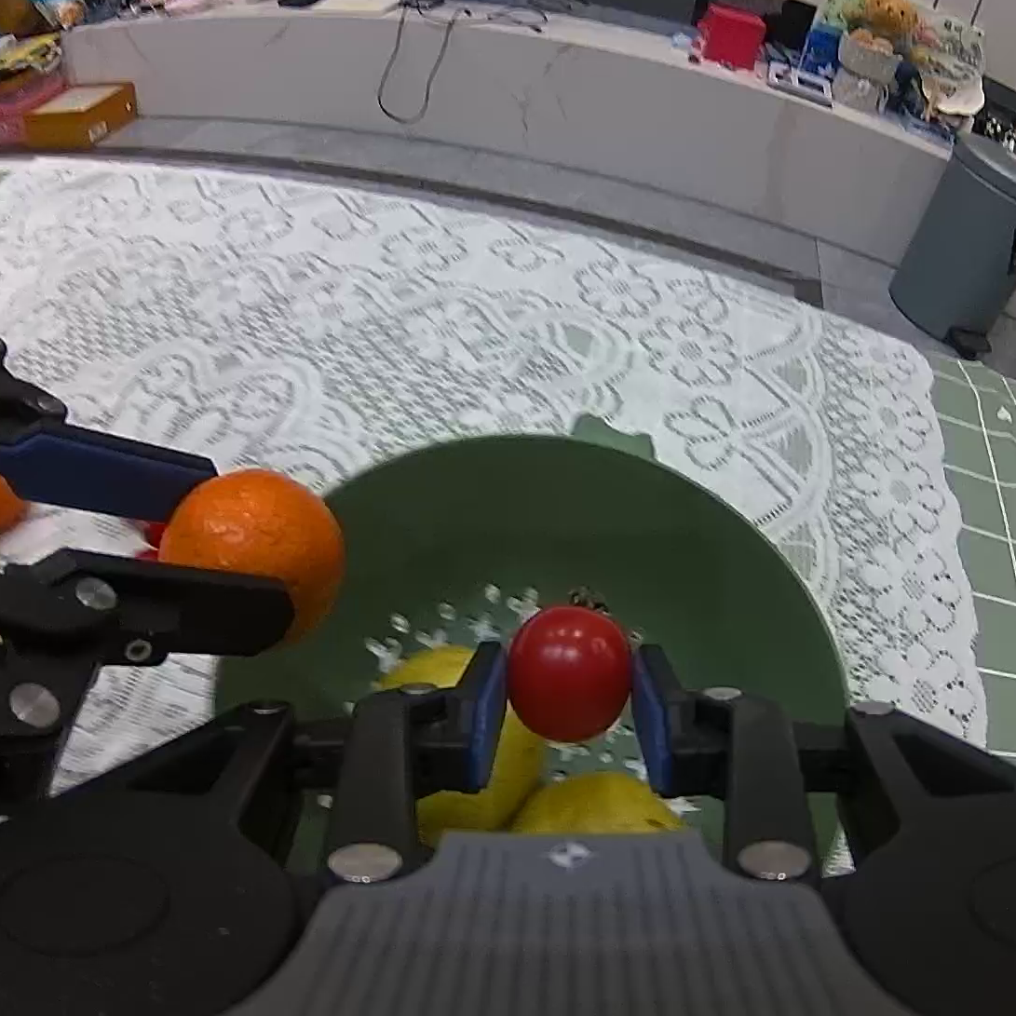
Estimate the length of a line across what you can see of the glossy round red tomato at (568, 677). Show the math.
Real size: about 2.9 cm
Edges: (568, 605), (568, 741)
Size in the image = 741 - 605 = 136 px
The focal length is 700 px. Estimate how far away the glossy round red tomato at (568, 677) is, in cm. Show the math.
Distance from the camera = focal length * real size / size in the image = 700 * 2.9 / 136 = 14.9 cm
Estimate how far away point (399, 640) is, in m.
0.277
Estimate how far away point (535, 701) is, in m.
0.140
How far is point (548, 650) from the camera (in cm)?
14.1
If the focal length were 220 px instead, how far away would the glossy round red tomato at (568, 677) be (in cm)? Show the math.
Distance from the camera = focal length * real size / size in the image = 220 * 2.9 / 136 = 4.7 cm
